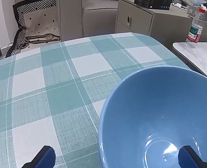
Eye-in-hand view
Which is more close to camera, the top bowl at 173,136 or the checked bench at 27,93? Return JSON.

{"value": "top bowl"}

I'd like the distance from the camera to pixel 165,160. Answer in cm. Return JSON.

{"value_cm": 15.4}

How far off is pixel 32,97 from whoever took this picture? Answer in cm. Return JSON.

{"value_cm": 26.1}

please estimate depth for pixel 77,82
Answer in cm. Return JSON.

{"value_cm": 29.5}

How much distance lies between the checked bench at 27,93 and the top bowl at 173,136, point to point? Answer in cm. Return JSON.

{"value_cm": 27.1}

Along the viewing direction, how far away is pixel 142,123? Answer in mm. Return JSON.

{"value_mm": 167}

